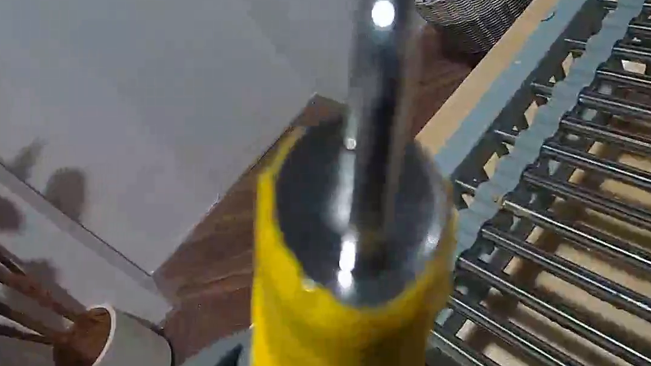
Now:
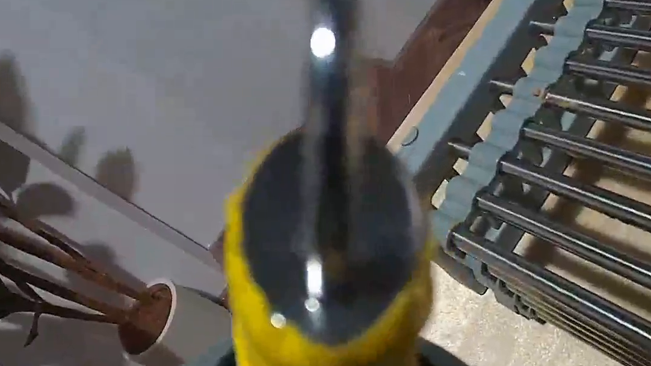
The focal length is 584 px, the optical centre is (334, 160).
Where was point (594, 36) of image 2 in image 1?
[549, 153]
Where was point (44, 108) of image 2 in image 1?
[1, 121]
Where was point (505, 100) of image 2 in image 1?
[468, 200]
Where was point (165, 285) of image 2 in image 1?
[105, 309]
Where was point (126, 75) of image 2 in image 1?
[88, 94]
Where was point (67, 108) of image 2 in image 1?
[24, 122]
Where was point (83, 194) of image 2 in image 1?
[31, 210]
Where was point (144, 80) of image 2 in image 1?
[105, 101]
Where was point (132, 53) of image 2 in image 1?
[96, 73]
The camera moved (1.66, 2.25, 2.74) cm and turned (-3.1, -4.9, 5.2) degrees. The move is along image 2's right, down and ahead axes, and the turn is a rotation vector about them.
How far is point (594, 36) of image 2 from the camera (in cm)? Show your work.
Same point in image 1: (549, 153)
Lens distortion: too large to triangulate
Depth by eye: about 22.7 cm
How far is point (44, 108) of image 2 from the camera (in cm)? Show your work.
Same point in image 1: (1, 121)
Lens distortion: too large to triangulate
Depth by eye: about 146.1 cm
